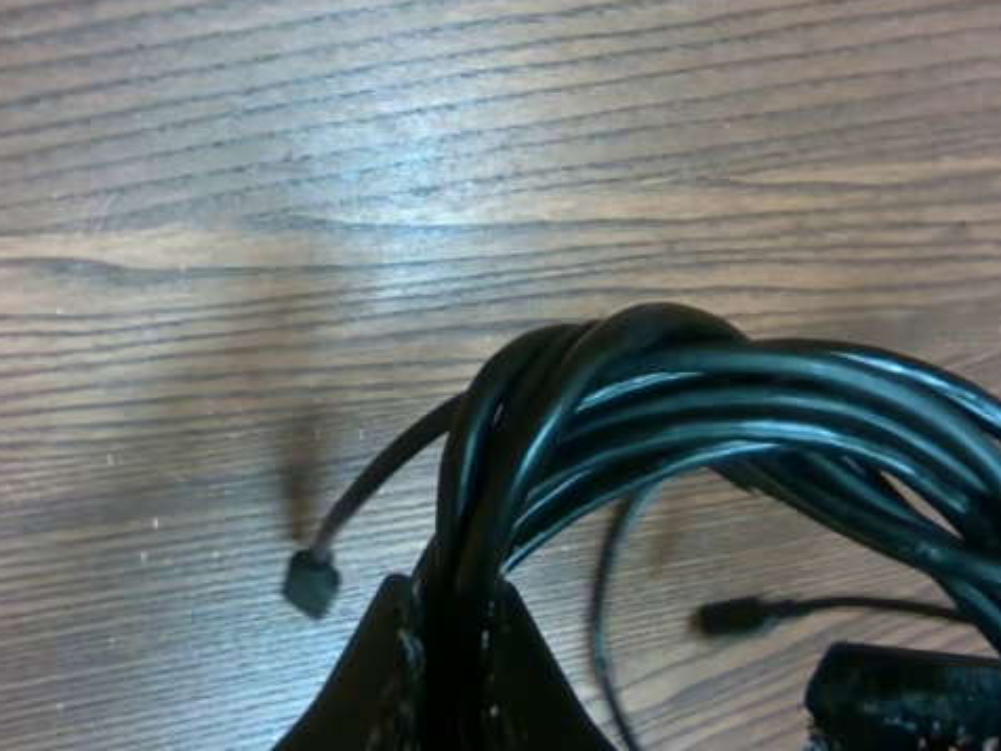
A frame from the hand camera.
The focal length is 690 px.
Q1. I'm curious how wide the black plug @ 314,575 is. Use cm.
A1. 1.6 cm.

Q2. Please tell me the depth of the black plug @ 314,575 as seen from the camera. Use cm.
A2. 21.3 cm.

